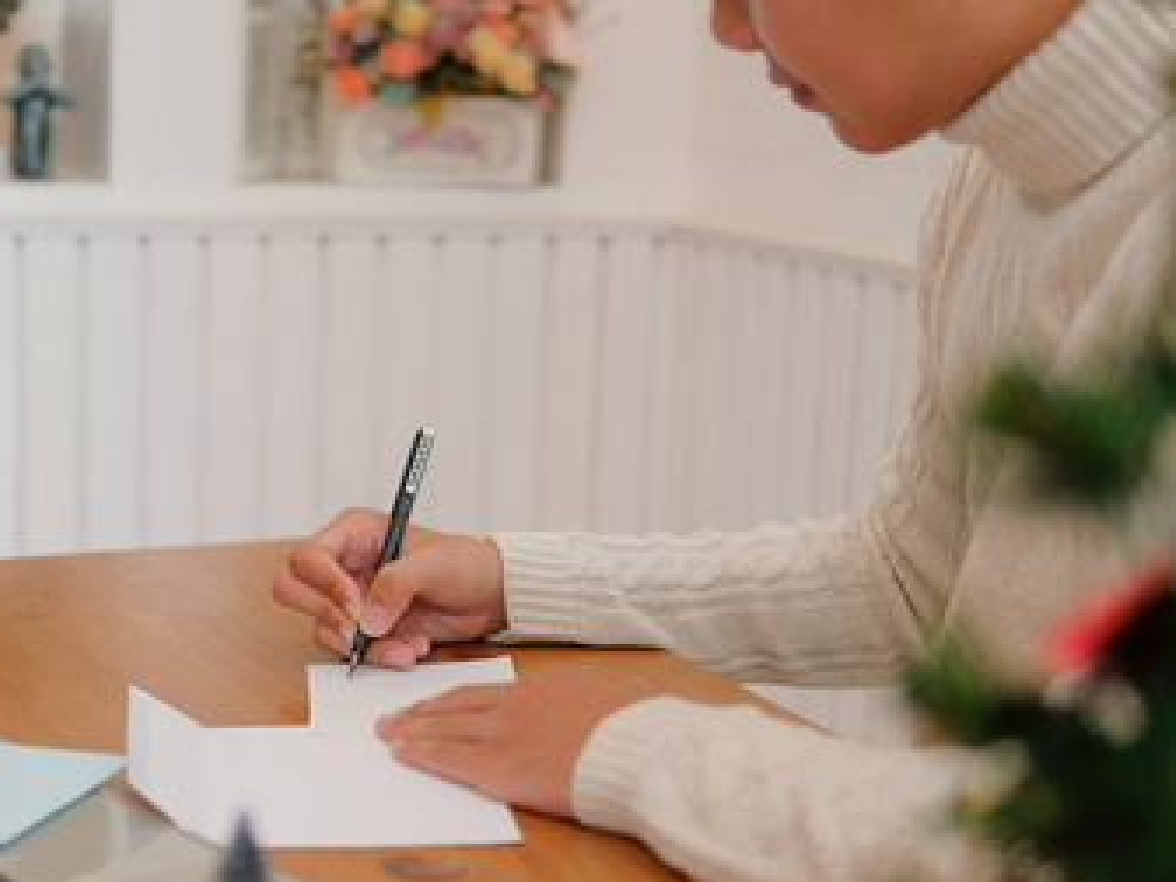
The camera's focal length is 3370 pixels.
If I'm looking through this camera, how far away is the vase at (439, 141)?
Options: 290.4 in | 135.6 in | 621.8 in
135.6 in
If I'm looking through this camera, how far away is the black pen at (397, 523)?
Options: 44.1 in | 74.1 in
74.1 in
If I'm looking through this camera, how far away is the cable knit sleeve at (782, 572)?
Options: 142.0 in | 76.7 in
76.7 in
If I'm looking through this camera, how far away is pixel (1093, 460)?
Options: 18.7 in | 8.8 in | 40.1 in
40.1 in
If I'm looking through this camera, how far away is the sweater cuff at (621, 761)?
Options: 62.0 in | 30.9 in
62.0 in
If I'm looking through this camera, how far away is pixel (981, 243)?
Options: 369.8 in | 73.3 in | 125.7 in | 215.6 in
73.3 in
